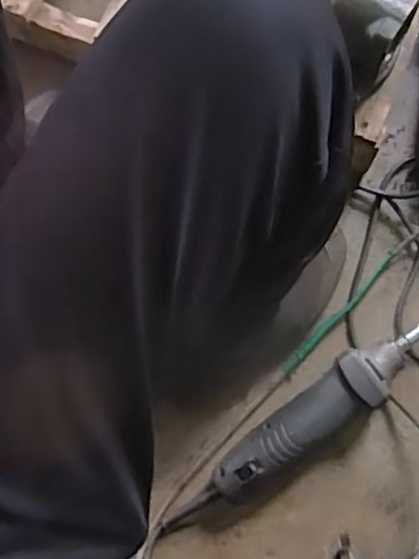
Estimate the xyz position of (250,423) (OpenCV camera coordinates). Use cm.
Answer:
(4.6, 15.6, 72.6)

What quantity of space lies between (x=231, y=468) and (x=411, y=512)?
212mm

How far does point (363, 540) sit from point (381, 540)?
2.1cm

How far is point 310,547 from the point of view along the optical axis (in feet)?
2.326

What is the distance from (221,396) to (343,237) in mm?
224

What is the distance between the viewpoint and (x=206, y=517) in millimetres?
721

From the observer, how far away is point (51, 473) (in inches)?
13.03

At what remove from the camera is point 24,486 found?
329 millimetres

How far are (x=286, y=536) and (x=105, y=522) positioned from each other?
0.416 metres

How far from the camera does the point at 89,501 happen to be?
33.7cm

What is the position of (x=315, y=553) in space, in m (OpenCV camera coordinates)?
(0.113, 0.285, 0.707)

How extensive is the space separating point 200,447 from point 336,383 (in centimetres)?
16.5

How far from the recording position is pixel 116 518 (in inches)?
13.83

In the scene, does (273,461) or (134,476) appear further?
(273,461)

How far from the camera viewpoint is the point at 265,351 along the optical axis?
712 millimetres

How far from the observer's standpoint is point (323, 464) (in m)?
0.716

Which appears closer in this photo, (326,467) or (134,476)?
(134,476)

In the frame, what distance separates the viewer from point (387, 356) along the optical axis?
694 mm

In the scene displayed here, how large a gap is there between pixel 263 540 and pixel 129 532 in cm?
39.5

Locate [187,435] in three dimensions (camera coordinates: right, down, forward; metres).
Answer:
(-0.022, 0.168, 0.730)
